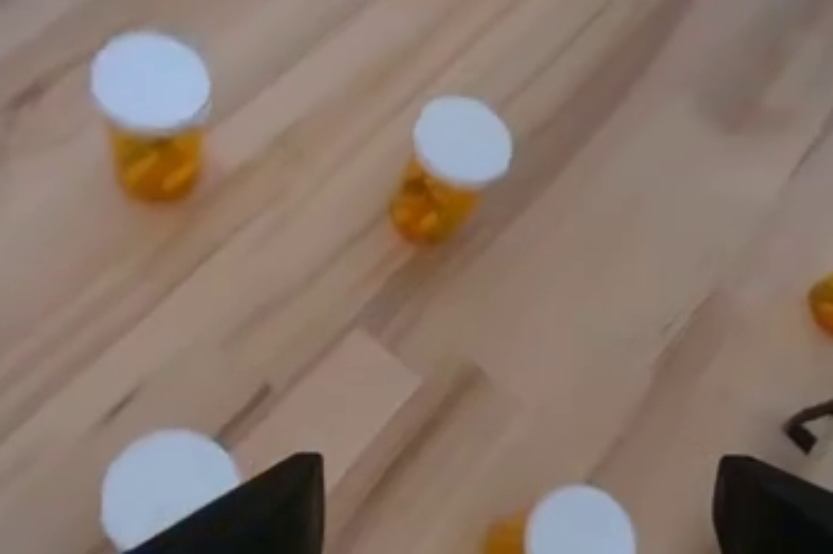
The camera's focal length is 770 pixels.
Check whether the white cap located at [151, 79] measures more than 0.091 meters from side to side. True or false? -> false
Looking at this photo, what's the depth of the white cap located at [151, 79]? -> roughly 0.308 meters
